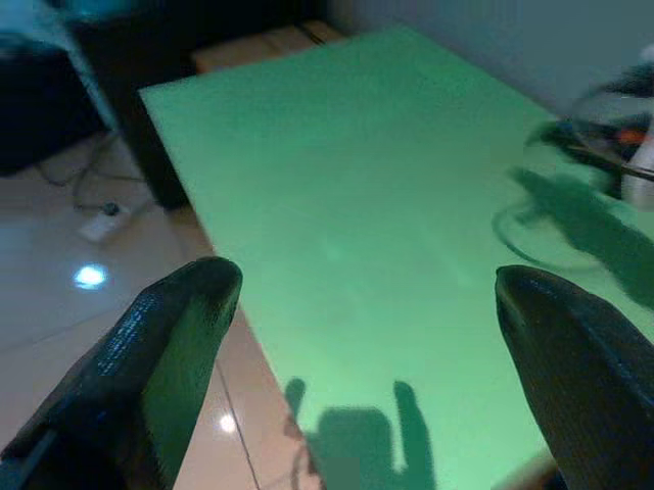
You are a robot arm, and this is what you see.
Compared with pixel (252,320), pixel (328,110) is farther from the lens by 19.4 cm.
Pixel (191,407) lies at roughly 7.9 cm from the camera.
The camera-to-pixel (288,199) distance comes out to 42.3 cm.
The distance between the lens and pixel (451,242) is 38.6 cm.
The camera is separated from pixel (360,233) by 39.3 cm.
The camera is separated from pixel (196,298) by 7.8 cm.
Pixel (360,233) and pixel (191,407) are 32.2 cm apart.
